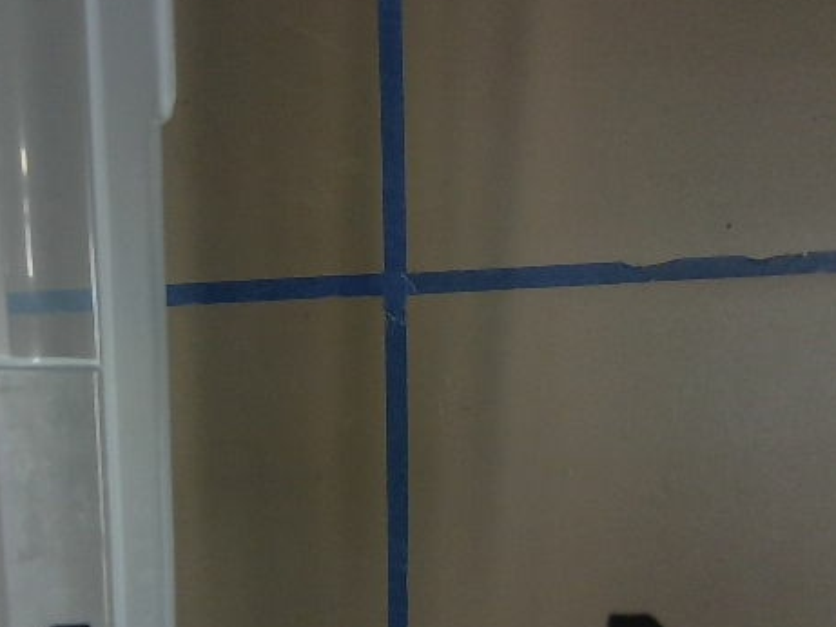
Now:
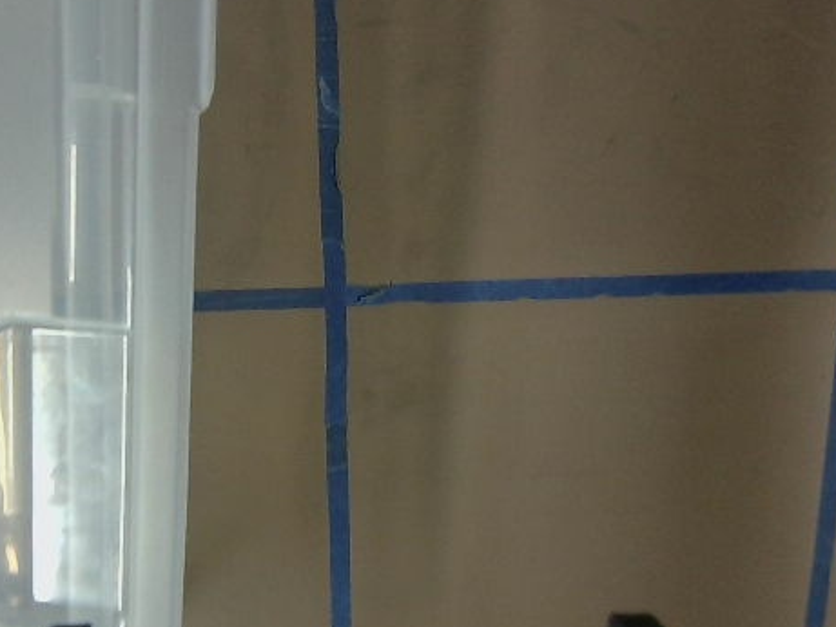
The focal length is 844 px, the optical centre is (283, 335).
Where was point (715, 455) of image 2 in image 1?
[276, 464]
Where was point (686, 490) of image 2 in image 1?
[251, 498]
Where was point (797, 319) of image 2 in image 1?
[341, 326]
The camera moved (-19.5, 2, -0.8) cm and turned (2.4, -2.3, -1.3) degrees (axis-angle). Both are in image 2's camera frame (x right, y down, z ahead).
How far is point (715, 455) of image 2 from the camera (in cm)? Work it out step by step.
In image 1: (276, 464)
Lens distortion: small
With the camera's turn undone = (276, 464) rotated by (-2.4, 2.3, 1.3) degrees = (307, 501)
Parallax in x = 307 − 715 = -408 px
Pixels from centre = 307 − 283 = 24 px
Depth = (focal length × move right − pixels from centre × move ahead) ÷ parallax = (844 × (-19.5) − 24 × (-0.8)) ÷ (-408) = (-16458 − (-19.2)) ÷ (-408) = -16438.8 ÷ (-408) = 40.3 cm
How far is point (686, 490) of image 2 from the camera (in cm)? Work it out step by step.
In image 1: (251, 498)
Lens distortion: small
With the camera's turn undone = (251, 498) rotated by (-2.4, 2.3, 1.3) degrees = (281, 534)
Parallax in x = 281 − 686 = -405 px
Pixels from centre = 281 − 283 = -2 px
Depth = (focal length × move right − pixels from centre × move ahead) ÷ parallax = (844 × (-19.5) − (-2) × (-0.8)) ÷ (-405) = (-16458 − 1.6) ÷ (-405) = -16459.6 ÷ (-405) = 40.6 cm
